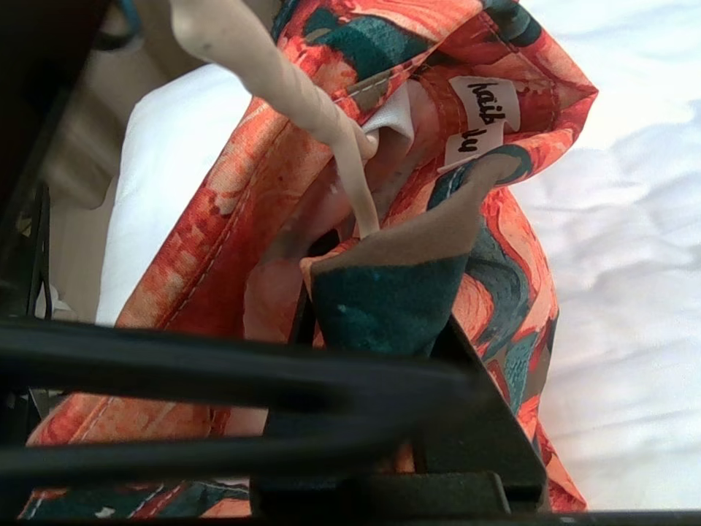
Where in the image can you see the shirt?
(513, 242)

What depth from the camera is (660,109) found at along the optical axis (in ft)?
1.401

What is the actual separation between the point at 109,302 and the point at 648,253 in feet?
1.667

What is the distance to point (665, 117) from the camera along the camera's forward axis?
42.2 centimetres

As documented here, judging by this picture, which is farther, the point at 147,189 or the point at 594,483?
the point at 147,189

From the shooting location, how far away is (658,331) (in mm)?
341

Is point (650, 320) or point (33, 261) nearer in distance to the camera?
point (650, 320)

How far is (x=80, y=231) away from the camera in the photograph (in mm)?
1582

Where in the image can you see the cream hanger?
(294, 94)

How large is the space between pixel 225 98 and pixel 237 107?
0.115 ft

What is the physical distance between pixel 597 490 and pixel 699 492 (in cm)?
5.5

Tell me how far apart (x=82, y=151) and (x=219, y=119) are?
1.081 m

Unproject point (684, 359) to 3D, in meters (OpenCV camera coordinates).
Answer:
(0.224, 0.065, 0.327)

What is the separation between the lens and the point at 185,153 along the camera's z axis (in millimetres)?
581

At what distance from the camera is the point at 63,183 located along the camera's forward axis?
1.458 m

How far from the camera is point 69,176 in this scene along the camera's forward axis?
1452mm

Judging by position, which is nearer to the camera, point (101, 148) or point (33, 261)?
point (33, 261)

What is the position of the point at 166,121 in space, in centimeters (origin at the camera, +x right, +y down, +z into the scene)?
(-25.4, -19.4, 63.1)

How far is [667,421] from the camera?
313 millimetres
